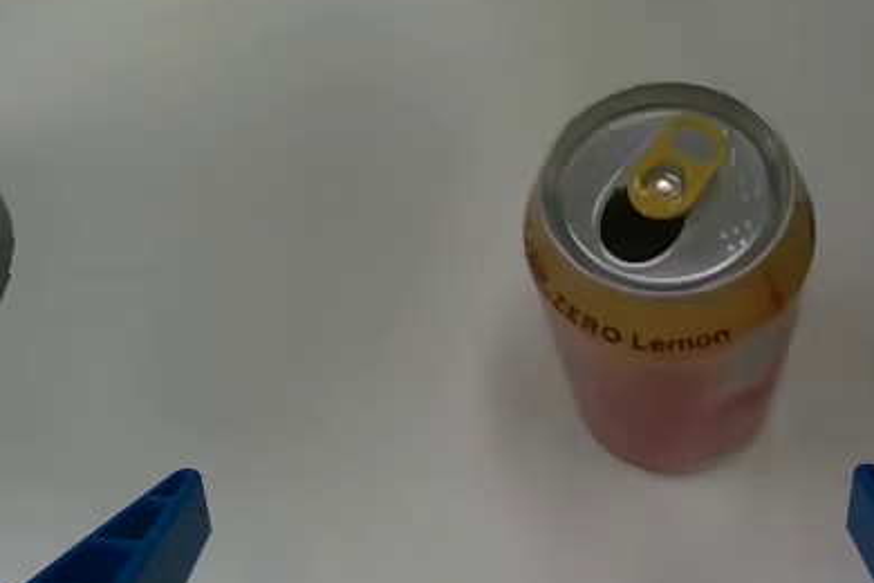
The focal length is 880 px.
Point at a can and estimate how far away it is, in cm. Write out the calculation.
Pixel: (668, 281)
Opposite edges: (548, 320), (815, 227)
Size in pixels = √((815 - 548)² + (320 - 227)²) = 283 px
Real size ≈ 6.2 cm
Distance = focal length · real size / size in pixels = 880 · 6.2 / 283 = 19.3 cm
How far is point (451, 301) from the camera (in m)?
0.324
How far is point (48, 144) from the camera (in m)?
0.396
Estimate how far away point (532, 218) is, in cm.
19.9
